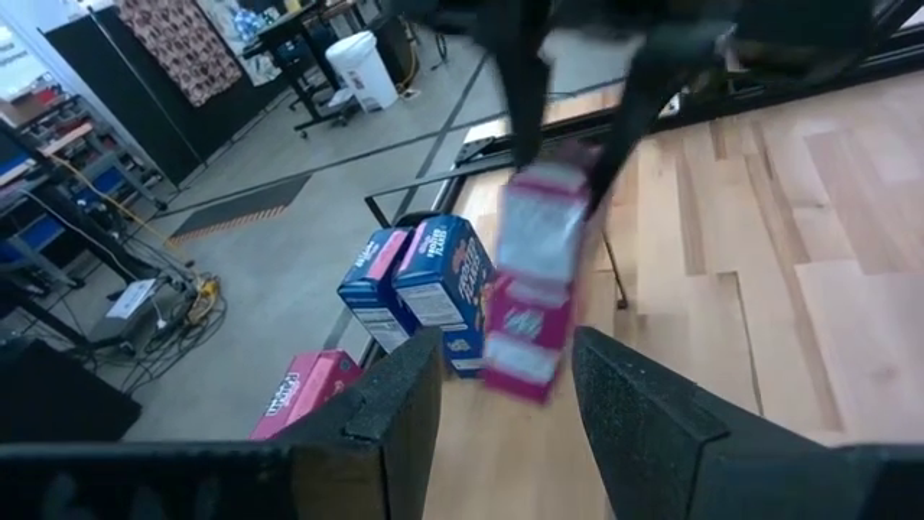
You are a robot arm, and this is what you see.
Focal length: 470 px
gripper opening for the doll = can't see any doll
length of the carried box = 4.1 inches
